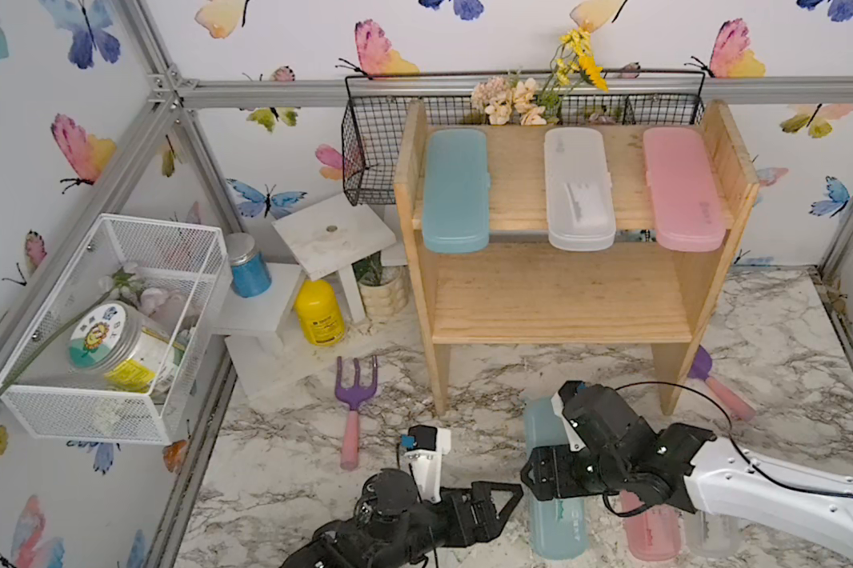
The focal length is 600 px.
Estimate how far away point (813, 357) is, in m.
1.101
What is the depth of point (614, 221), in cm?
67.0
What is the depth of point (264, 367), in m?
1.074
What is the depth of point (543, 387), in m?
1.058
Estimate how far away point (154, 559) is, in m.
0.919
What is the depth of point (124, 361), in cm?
64.2
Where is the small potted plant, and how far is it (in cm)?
(382, 287), 108.7 cm
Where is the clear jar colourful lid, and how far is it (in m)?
(108, 335), 0.642 m
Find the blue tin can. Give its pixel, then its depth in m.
(250, 274), 0.951 m
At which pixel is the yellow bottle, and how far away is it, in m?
(322, 317), 1.037 m
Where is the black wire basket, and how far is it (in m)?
(371, 125), 0.978 m
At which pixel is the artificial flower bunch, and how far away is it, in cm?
(514, 99), 82.5 cm
